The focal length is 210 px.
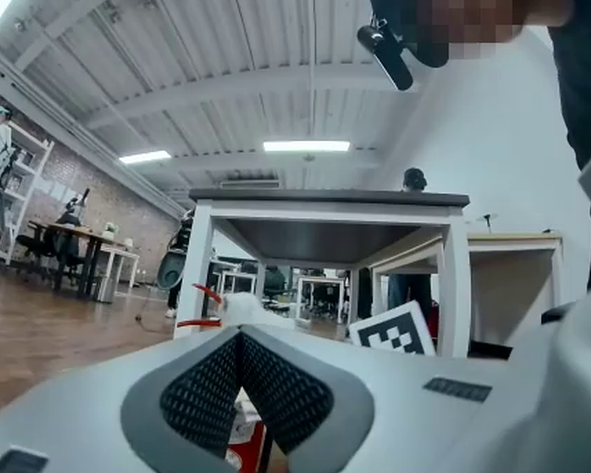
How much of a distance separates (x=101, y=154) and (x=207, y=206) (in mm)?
4383

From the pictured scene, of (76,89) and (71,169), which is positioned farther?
(71,169)

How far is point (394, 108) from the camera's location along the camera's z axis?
8.865 ft

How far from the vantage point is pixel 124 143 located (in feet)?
9.734

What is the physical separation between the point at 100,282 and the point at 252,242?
2.020 metres

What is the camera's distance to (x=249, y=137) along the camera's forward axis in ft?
10.998

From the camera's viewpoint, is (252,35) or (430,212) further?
(252,35)

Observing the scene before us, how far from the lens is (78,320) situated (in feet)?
3.014

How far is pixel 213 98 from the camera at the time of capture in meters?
2.156

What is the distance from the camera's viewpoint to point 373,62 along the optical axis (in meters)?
2.053

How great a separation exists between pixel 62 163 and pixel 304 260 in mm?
4244

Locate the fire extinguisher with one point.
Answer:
(246, 457)

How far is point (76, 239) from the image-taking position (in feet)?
6.307

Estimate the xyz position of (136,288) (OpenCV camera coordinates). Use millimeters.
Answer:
(-3390, 1217, 3629)

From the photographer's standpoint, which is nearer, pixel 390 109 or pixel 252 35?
pixel 252 35

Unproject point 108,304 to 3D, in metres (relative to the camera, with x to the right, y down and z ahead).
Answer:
(-1.945, 0.796, 1.618)

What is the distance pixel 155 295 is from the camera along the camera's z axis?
10.840 ft

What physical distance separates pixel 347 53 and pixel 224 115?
1.954 metres
